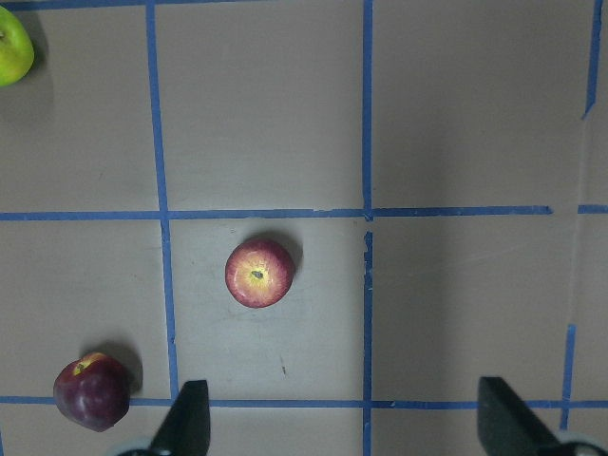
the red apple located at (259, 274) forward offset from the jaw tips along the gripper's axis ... 12 in
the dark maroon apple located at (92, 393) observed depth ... 19 in
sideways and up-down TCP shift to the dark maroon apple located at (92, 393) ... left by 10 in, then down by 6 in
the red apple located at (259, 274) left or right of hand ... left
